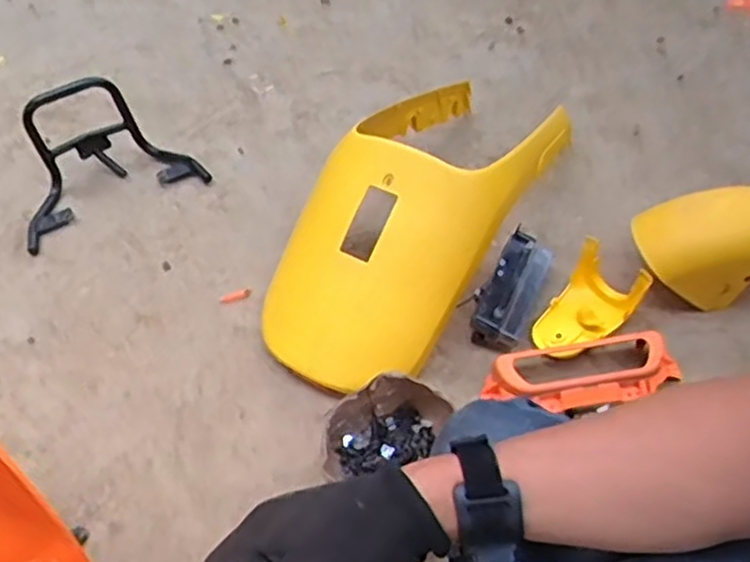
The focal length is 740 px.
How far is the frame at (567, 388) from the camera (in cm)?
100.2
